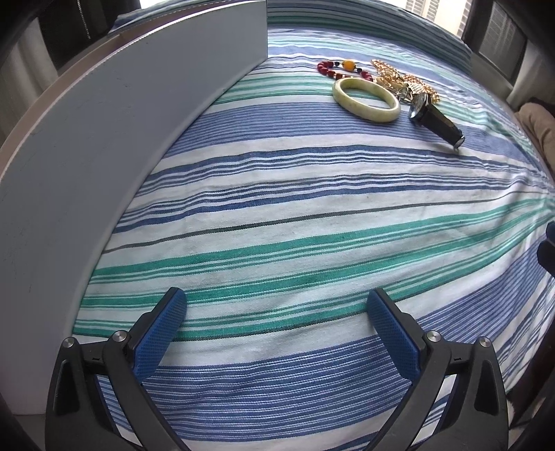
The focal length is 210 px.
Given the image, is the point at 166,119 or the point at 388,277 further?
the point at 166,119

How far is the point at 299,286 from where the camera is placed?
11.4 centimetres

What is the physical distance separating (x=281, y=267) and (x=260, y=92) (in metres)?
0.186

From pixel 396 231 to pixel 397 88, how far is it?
231 millimetres

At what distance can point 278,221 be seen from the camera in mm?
130

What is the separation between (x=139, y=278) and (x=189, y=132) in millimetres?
131

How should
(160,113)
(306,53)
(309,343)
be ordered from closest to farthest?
(309,343)
(160,113)
(306,53)

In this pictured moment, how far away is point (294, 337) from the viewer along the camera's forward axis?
0.335 feet

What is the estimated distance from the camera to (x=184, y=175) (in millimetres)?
147

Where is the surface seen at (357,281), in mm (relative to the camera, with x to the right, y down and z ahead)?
(47, 30, 114)

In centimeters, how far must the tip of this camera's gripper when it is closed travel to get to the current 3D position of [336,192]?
7.3

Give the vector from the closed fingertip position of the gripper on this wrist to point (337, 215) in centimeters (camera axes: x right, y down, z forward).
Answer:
(3.9, -4.4, 0.1)

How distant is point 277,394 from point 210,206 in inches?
4.76

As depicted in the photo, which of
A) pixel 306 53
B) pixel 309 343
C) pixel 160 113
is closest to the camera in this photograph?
pixel 309 343

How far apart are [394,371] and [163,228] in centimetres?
17.2

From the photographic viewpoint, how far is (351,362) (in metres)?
0.095

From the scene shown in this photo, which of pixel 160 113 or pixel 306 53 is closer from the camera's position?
pixel 160 113

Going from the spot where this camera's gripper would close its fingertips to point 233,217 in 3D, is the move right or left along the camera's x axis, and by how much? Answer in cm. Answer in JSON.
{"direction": "left", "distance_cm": 2.6}

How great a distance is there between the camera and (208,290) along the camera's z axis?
0.112 m

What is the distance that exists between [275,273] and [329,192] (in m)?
0.064

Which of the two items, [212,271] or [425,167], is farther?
[425,167]

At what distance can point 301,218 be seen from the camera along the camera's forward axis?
0.131 m

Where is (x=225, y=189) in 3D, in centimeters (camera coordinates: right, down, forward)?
(-3.4, -2.7, 14.1)

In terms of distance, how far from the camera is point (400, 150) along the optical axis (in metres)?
0.160

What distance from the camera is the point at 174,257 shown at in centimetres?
12.0

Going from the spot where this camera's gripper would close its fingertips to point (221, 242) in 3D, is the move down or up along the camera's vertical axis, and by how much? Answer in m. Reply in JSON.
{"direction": "up", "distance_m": 0.027}

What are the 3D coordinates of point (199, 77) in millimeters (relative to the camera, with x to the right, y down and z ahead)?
(-69, -137, 147)
